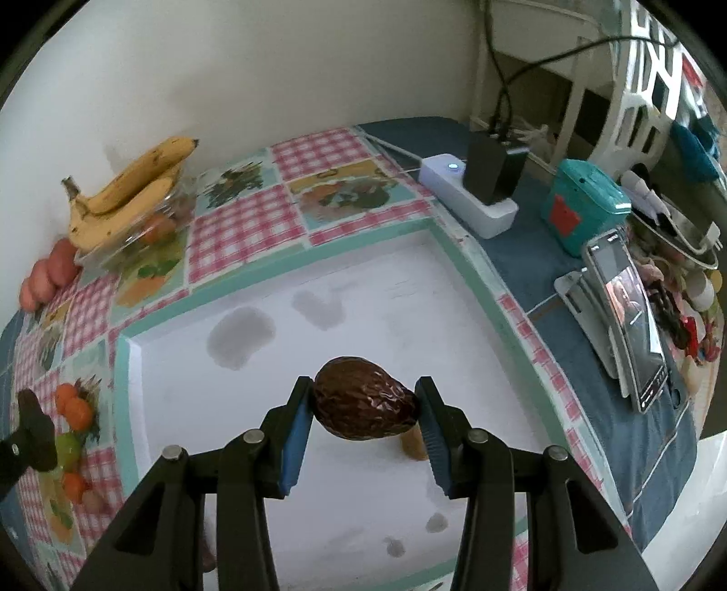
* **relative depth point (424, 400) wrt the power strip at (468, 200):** -14.0 cm.
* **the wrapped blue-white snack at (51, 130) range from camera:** No wrapped blue-white snack in view.
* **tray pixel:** (318, 259)
